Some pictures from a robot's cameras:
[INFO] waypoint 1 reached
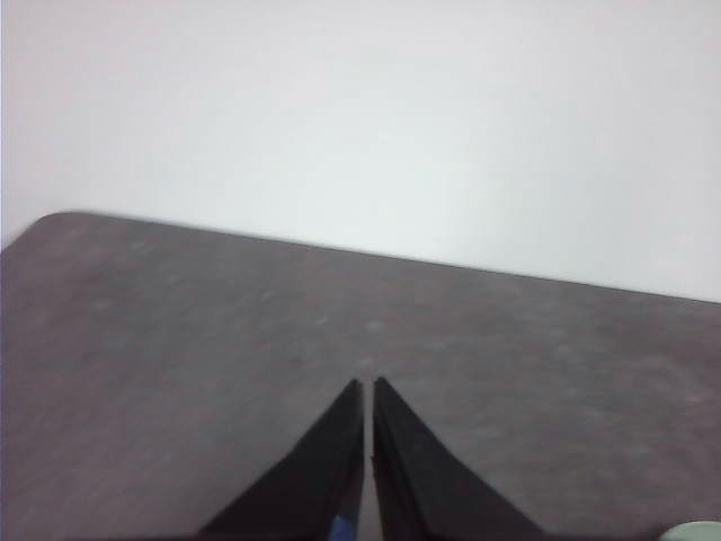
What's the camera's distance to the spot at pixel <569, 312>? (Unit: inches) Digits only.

30.1

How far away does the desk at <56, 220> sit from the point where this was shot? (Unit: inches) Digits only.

26.4

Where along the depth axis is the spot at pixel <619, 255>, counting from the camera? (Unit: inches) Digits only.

33.0

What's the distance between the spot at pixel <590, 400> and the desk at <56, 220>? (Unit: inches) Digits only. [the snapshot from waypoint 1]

27.4

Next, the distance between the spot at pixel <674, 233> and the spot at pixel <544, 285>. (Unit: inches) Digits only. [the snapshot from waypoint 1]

8.8

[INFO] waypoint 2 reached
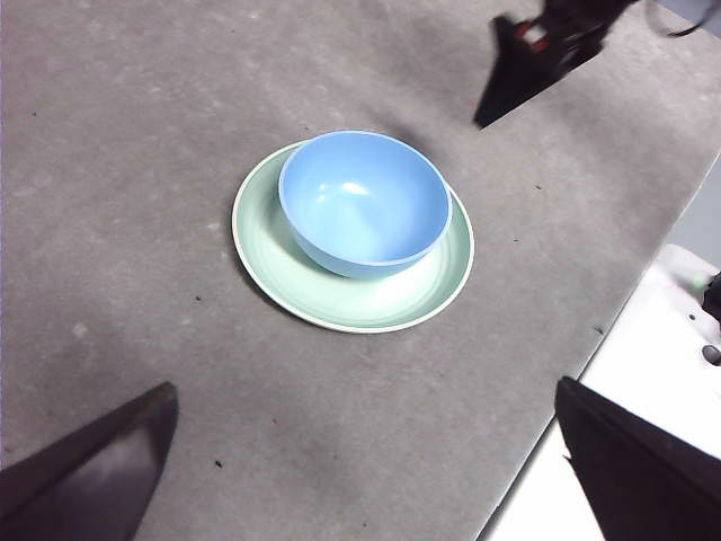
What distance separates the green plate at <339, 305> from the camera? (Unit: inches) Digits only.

15.7

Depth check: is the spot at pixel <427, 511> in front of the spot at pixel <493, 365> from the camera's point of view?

yep

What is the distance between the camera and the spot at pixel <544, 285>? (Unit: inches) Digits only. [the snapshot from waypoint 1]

32.6

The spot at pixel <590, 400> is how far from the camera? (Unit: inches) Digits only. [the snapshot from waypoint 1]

23.1

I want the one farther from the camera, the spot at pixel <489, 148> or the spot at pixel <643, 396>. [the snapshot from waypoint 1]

spot at pixel <489, 148>

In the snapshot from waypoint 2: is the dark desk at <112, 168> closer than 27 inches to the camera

yep

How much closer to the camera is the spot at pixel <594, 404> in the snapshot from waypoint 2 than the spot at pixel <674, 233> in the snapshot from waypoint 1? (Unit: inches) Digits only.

28.5

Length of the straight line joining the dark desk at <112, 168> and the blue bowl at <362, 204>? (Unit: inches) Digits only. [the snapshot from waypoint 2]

8.5

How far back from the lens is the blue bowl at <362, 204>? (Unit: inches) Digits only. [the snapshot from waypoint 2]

18.0

